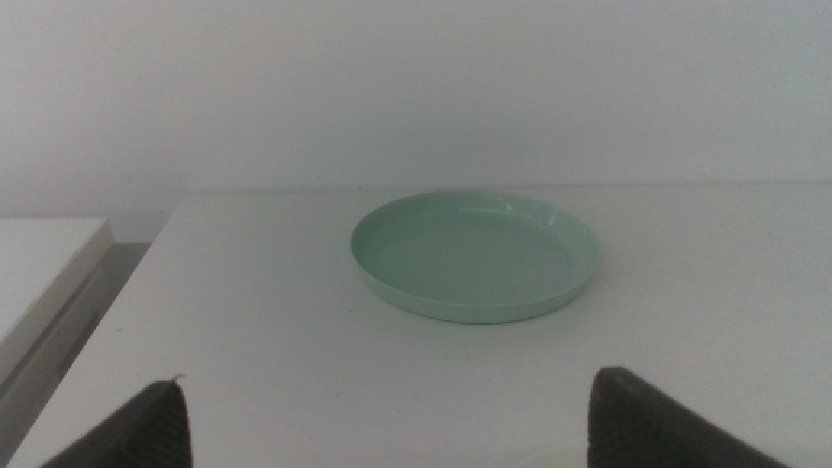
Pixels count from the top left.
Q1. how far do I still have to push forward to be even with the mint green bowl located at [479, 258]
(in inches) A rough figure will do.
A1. 15 inches

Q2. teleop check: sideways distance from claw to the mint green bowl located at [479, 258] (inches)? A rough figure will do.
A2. right by 3 inches

